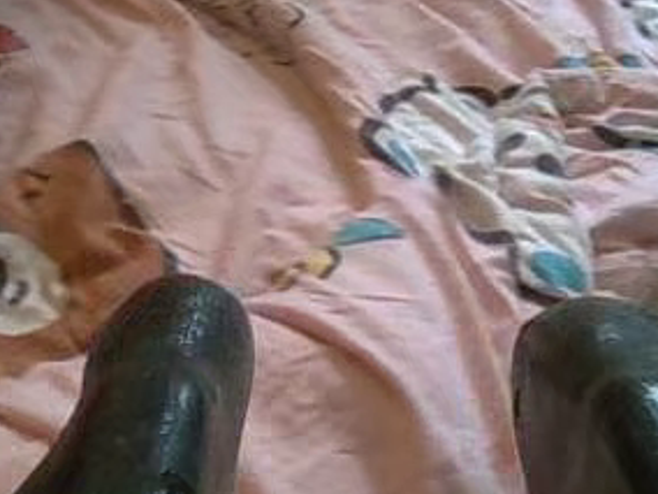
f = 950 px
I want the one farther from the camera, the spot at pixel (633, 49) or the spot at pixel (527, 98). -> the spot at pixel (633, 49)
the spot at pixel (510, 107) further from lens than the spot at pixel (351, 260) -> yes
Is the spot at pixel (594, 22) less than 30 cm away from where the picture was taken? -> no
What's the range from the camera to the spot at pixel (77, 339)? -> 31.7 cm
